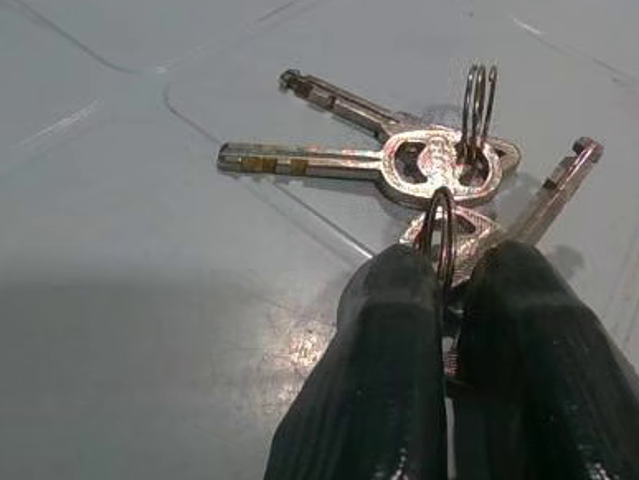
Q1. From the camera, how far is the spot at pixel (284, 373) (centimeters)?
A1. Roughly 9.8 centimeters.

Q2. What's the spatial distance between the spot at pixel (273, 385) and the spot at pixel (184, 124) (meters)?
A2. Roughly 0.063 meters.

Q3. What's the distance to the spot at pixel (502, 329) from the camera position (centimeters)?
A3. Roughly 8.2 centimeters.

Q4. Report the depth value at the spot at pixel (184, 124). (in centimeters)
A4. Roughly 13.7 centimeters.

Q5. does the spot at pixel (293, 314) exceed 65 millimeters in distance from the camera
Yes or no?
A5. Yes.

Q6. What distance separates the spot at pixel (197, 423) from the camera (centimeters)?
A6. Roughly 9.2 centimeters.

